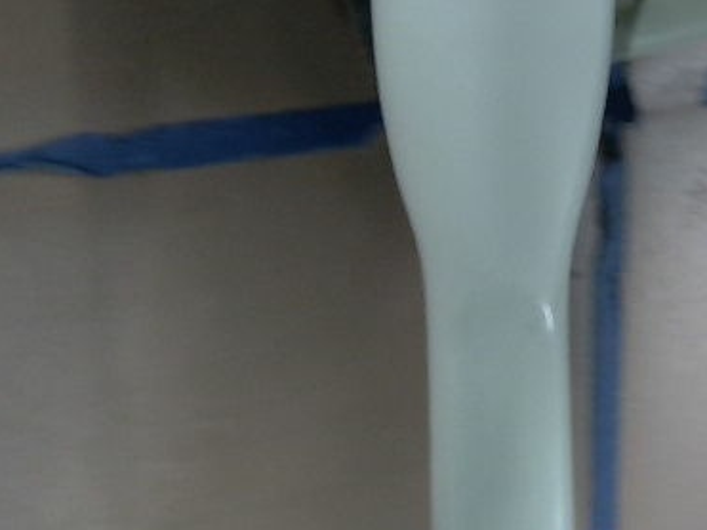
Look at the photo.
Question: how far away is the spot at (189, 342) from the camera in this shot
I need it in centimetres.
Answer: Approximately 20.8 cm.

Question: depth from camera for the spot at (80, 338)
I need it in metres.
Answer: Approximately 0.202 m.

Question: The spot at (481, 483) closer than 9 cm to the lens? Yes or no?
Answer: No.

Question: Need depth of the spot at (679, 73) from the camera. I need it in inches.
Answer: Approximately 8.8 in.

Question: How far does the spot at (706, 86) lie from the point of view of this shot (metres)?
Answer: Approximately 0.228 m.

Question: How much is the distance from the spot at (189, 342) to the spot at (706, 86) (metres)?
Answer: Approximately 0.148 m.

